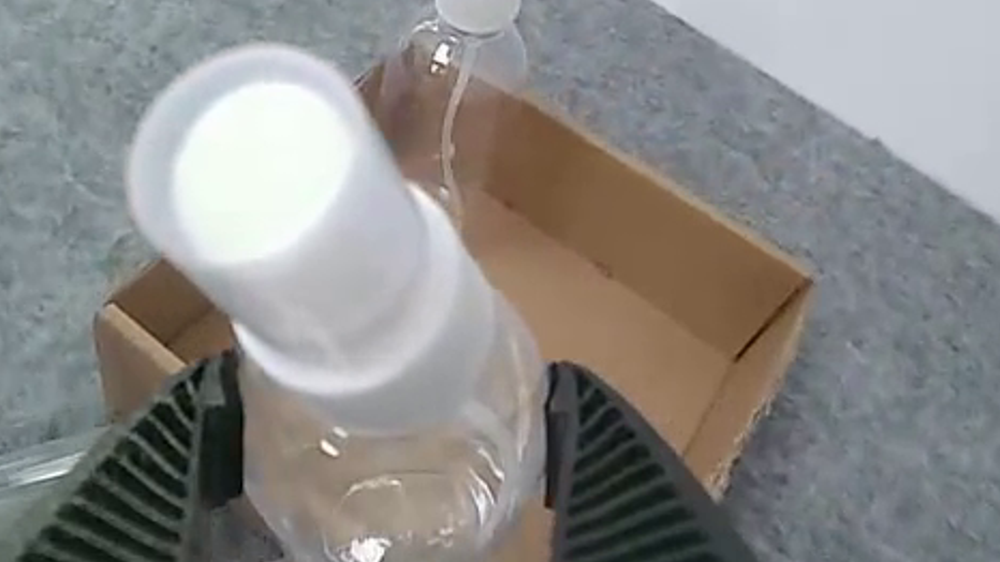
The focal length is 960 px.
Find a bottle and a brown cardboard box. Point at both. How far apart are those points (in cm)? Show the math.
Bottle: at (456, 67), depth ≈ 27.7 cm
Brown cardboard box: at (631, 282), depth ≈ 35.0 cm
Offset across the image ≈ 9.5 cm
Depth offset = 35.0 - 27.7 = 7.3 cm
Distance = sqrt(offset across the image^2 + depth offset^2) = sqrt(9.5^2 + 7.3^2) = 12.0 cm
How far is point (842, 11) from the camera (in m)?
0.409
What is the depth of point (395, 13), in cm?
42.5
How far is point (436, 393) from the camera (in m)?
0.097
